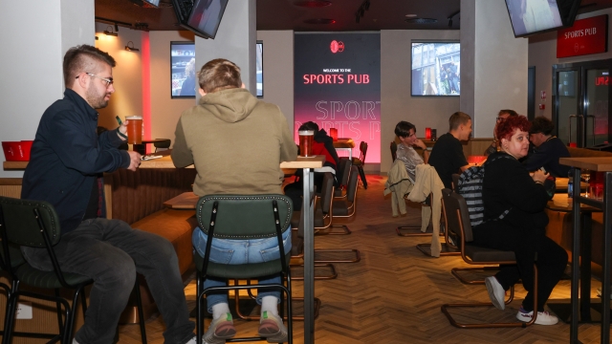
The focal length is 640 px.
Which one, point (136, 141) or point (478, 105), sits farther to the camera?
point (478, 105)

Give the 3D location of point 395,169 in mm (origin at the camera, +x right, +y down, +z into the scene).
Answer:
(931, -25, 6664)

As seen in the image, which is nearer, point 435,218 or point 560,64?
point 435,218

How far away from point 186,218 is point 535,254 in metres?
2.76

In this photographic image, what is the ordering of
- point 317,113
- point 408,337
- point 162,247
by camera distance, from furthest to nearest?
point 317,113 > point 408,337 > point 162,247

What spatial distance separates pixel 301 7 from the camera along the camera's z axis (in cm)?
1115

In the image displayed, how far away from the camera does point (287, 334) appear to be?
2.88 m

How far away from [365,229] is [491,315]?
11.1ft

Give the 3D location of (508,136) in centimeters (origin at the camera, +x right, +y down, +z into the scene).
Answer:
(127, -23, 404)

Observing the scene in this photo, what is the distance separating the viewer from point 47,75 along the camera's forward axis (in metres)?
3.59

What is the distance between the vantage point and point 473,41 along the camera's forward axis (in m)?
8.17

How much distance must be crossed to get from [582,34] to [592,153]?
6487 mm

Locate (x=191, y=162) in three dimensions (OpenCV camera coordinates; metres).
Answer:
(-0.56, -0.04, 3.13)

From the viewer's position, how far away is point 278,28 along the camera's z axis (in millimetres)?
13758

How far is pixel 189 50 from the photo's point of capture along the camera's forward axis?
14.1 meters

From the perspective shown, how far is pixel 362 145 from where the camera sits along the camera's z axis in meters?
11.8

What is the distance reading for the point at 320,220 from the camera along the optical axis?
4914mm

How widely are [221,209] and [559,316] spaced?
8.66ft

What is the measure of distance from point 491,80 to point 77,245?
261 inches

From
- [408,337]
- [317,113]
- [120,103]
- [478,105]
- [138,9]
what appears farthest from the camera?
[317,113]

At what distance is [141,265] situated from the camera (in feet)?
9.48

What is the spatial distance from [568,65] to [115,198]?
1041 cm

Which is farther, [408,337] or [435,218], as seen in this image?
[435,218]
